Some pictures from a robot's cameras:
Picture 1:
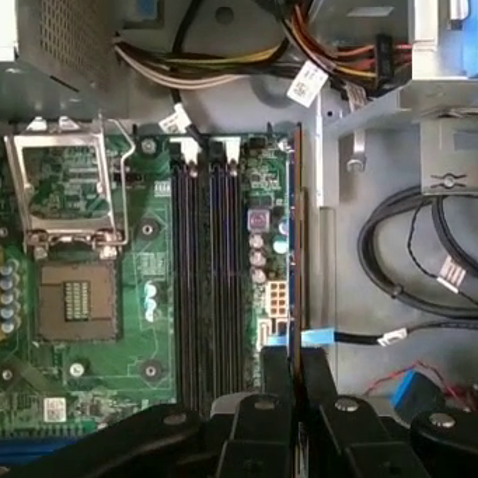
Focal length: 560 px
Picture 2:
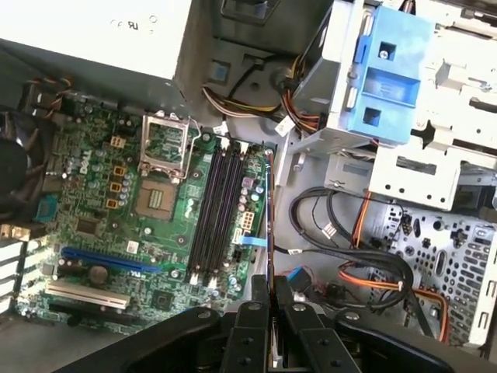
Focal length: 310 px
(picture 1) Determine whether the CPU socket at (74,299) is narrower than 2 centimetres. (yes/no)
No.

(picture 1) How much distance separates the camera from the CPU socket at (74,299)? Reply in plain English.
The CPU socket at (74,299) sits 28.8 centimetres from the camera.

